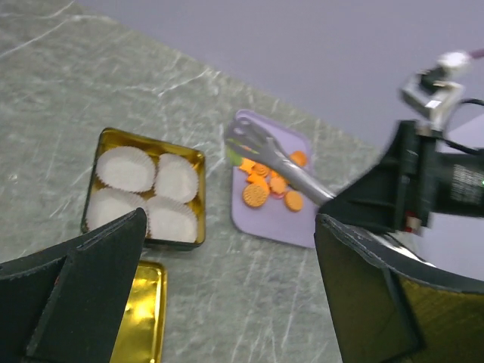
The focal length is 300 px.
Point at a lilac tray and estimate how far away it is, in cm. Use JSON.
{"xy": [273, 222], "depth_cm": 60.1}
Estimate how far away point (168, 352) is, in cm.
40.5
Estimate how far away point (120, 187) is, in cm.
45.1
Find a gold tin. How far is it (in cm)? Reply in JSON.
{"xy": [111, 138], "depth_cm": 45.9}
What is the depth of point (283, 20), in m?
0.629
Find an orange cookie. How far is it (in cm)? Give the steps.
Location: (293, 200)
Opposite edges: (286, 193), (301, 208)
Span in pixels = sqrt((301 - 286)^2 + (208 - 193)^2) = 21 px
True span ≈ 4.7 cm
Distance from the camera = focal length * true span / span in pixels = 300 * 4.7 / 21 = 67.1 cm
